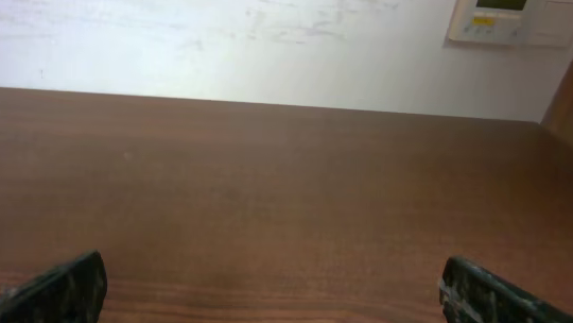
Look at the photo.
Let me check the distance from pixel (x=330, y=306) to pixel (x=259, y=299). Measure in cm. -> 5.8 cm
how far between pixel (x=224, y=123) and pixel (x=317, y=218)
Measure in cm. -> 24.2 cm
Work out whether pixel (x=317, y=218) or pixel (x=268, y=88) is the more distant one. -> pixel (x=268, y=88)
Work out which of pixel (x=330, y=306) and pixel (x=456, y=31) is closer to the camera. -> pixel (x=330, y=306)
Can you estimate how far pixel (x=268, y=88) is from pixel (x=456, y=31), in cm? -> 32.7 cm
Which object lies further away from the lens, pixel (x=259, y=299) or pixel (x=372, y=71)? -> pixel (x=372, y=71)
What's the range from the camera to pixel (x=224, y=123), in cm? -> 53.9 cm
